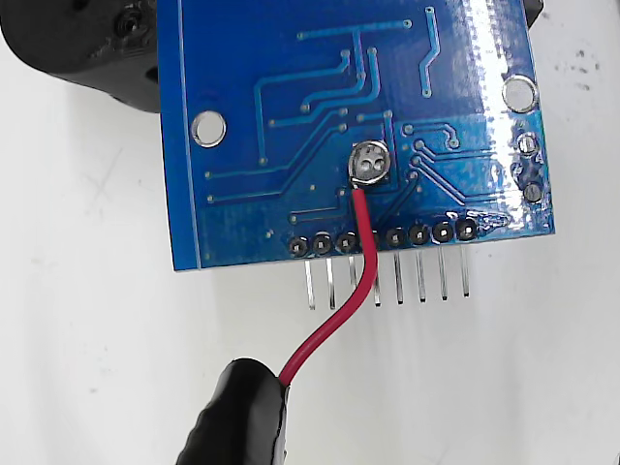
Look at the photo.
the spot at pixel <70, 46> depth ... 0.157 metres
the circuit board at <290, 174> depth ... 0.147 metres
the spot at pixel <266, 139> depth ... 0.147 metres
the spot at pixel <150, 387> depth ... 0.237 metres
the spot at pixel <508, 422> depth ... 0.223 metres
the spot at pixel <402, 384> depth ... 0.227 metres
